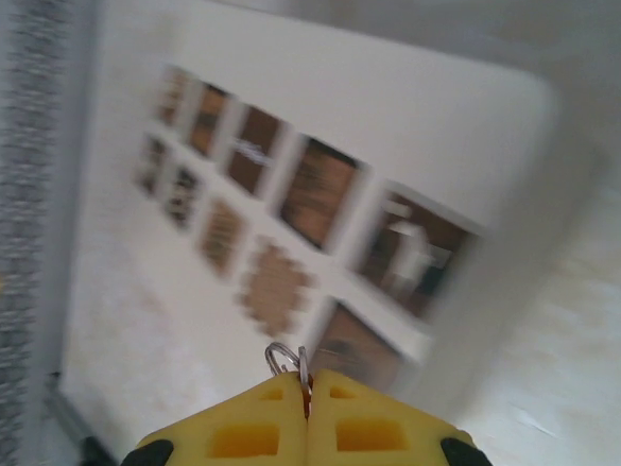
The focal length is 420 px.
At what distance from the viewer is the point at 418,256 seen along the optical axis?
136mm

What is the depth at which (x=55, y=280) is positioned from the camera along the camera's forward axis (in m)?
0.699

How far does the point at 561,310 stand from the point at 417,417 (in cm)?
14.4

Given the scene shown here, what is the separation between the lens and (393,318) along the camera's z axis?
141 millimetres

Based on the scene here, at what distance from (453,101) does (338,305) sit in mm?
81

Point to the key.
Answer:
(283,357)

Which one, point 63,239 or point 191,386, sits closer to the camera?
point 191,386

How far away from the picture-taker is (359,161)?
15.7 cm

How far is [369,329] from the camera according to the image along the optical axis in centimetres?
14.7

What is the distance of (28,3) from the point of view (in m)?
0.647

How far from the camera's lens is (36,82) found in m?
0.662

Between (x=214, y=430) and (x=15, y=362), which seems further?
(x=15, y=362)

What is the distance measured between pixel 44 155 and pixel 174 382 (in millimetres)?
494

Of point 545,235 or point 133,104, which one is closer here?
point 545,235

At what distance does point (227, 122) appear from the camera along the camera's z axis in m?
0.221

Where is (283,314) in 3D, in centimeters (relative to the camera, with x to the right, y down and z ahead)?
(-1.1, 3.5, 17.9)

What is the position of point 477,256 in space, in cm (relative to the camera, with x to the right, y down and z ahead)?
(4.9, 0.7, 12.5)

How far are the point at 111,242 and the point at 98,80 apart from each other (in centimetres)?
27.8
